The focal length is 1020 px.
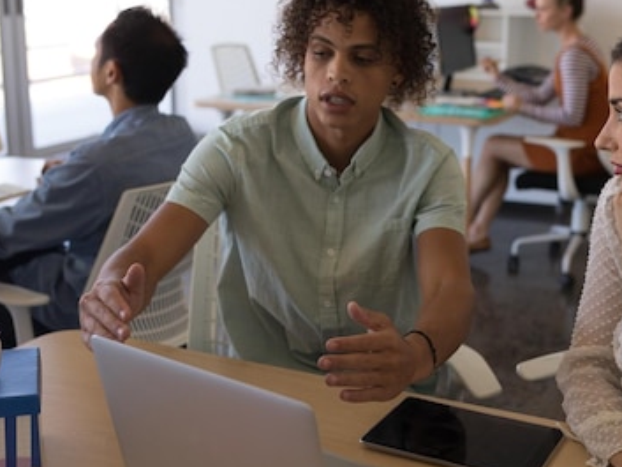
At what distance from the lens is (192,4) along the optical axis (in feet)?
22.4

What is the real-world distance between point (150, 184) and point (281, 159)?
79 centimetres

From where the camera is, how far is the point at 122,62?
268 cm

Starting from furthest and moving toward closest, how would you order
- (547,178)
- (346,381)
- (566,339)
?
(547,178)
(566,339)
(346,381)

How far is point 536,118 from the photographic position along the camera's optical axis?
4766 millimetres

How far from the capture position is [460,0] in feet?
19.5

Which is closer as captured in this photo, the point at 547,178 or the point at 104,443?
the point at 104,443

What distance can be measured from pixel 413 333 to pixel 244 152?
515 mm

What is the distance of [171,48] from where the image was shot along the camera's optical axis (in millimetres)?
2731

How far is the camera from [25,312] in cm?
251

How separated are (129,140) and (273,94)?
313 cm

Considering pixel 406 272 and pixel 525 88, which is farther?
pixel 525 88

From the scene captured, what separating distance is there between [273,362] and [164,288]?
719 millimetres

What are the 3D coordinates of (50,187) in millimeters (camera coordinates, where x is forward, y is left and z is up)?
(2482, 627, 110)

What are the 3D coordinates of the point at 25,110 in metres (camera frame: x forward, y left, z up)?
(5.78, 1.60, 0.69)

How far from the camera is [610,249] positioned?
1.55m

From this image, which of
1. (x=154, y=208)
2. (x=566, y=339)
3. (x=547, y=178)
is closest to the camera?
(x=154, y=208)

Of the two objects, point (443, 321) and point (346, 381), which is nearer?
point (346, 381)

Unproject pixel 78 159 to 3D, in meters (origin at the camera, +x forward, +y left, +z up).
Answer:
(2.50, 0.56, 0.18)

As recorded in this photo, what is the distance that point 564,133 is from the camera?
4669 millimetres

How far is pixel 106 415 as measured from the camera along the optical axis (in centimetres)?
151

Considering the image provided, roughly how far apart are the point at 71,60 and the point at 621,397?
5.23 metres

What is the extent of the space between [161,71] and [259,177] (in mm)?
946
